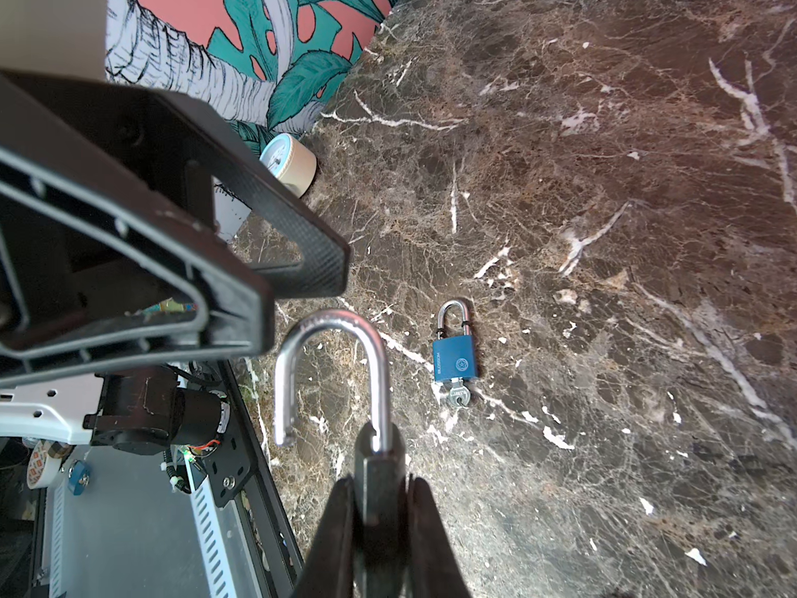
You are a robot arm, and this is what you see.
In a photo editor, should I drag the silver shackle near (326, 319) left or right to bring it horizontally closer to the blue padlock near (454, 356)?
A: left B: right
B
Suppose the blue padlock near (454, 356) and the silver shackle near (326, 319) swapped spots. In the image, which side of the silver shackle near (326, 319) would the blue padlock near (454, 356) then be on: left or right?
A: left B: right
A
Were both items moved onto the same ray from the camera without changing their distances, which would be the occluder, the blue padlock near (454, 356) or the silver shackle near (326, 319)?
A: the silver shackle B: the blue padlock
A
